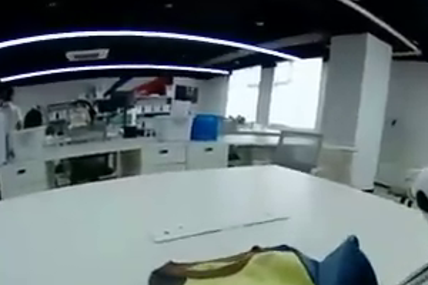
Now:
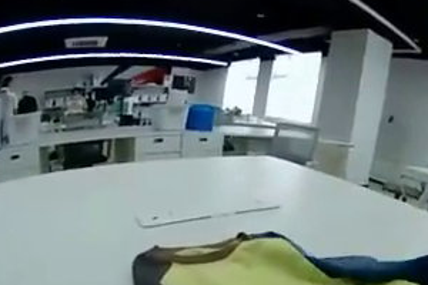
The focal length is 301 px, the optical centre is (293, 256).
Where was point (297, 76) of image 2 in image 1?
[298, 82]
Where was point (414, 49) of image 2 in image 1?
[414, 51]
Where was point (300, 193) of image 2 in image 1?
[308, 202]
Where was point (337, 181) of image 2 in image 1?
[343, 188]
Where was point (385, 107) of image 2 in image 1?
[388, 111]
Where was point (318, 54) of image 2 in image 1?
[319, 60]
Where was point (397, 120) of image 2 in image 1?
[399, 123]
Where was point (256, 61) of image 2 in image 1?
[257, 69]
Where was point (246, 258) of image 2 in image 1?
[258, 271]
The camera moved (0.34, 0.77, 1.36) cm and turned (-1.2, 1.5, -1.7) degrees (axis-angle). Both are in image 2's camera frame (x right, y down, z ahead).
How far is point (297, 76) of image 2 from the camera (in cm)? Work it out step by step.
In image 1: (298, 82)
Lens distortion: too large to triangulate
Estimated depth ≈ 564.2 cm
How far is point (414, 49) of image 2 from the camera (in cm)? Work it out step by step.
In image 1: (414, 51)
Lens distortion: too large to triangulate
Estimated depth ≈ 413.6 cm
